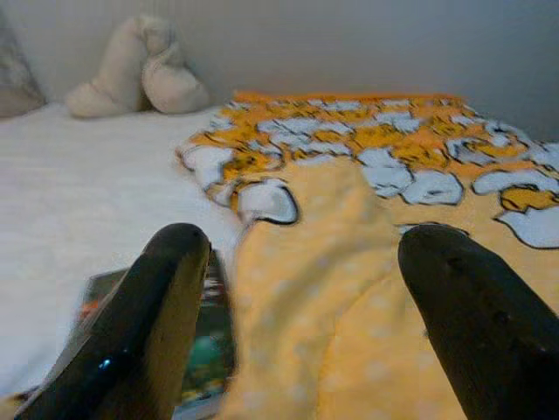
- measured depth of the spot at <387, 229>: 34.2 cm
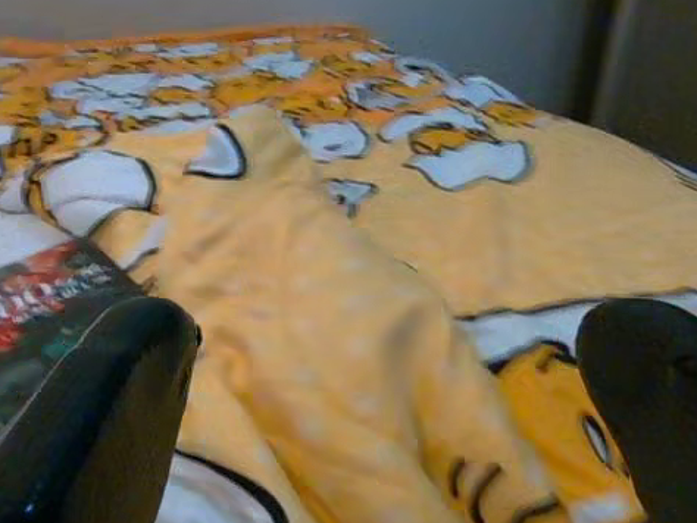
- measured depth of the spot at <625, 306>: 9.2 cm
